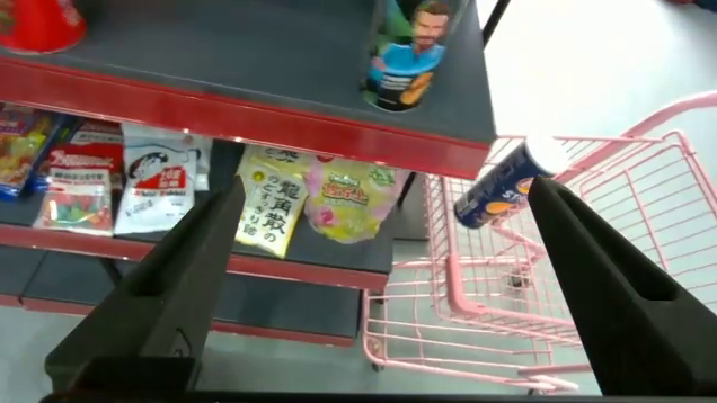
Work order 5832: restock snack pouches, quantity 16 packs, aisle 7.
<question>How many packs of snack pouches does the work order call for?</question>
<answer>16 packs</answer>
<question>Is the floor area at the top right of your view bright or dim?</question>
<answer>It is bright, looking almost white.</answer>
<question>Relative to the spot at column 504, row 369, how far back does the spot at column 542, row 88 sit (m)? Round it. Reply in plain English.</question>
<answer>The spot at column 542, row 88 is 0.81m farther back.</answer>
<question>What's the range from the camera to the spot at column 504, row 82 (m)? Round it. Reply in plain English.</question>
<answer>1.93m.</answer>
<question>How far back from the lens is the white lid at column 548, row 154 (m)? Round it. Reply in plain English.</question>
<answer>Looks like 0.52m.</answer>
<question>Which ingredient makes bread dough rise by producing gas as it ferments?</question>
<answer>Yeast</answer>
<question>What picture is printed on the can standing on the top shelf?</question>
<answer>It shows a bearded man in a blue top.</answer>
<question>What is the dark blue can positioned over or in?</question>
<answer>The pink wire cart</answer>
